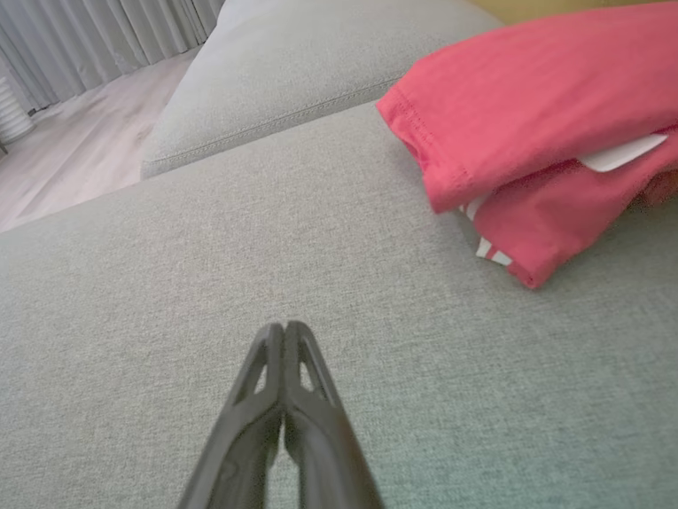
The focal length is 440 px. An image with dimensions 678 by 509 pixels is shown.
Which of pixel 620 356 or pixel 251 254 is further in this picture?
pixel 251 254

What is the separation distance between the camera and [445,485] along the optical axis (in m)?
0.140

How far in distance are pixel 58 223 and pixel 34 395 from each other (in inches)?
9.20

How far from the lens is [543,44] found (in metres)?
0.243

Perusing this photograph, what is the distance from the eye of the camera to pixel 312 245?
24.4 centimetres

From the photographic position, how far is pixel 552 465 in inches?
5.47

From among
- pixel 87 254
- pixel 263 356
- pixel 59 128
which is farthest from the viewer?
pixel 59 128

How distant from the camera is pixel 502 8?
702 mm

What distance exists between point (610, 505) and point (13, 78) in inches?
176.45

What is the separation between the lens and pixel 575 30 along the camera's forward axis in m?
0.242

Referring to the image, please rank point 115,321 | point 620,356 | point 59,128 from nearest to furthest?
point 620,356 → point 115,321 → point 59,128

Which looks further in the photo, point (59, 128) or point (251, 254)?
point (59, 128)

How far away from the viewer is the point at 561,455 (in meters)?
0.141

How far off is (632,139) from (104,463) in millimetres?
248

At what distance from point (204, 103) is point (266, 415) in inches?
25.55

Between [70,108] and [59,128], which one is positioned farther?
[70,108]

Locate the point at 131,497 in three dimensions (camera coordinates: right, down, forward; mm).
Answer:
(-82, 97, 155)

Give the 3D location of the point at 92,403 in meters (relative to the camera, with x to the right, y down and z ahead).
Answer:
(-0.120, 0.072, 0.192)

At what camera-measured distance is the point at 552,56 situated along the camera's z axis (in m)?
0.228

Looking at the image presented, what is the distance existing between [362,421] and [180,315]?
0.386 feet

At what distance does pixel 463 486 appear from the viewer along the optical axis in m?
0.139

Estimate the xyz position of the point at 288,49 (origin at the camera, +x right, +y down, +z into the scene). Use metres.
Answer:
(-0.078, -0.309, 0.688)

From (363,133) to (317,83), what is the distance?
0.919ft
